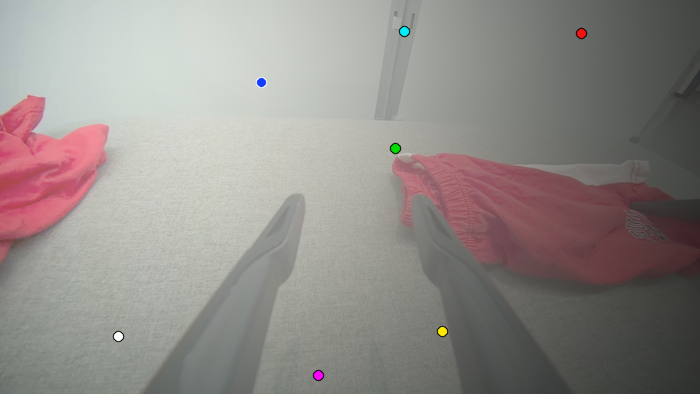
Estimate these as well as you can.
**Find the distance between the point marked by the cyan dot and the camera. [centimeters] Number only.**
60.3

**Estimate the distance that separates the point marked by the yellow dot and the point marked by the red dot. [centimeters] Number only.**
91.1

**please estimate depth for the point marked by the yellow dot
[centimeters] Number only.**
16.3

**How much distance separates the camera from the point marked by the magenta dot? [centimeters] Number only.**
14.0

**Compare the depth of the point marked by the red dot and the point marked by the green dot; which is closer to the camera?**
point marked by the green dot

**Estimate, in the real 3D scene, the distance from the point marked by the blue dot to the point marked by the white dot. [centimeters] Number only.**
57.3

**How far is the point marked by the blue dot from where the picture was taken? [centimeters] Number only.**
60.6

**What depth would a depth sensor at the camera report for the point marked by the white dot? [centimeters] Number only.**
14.1

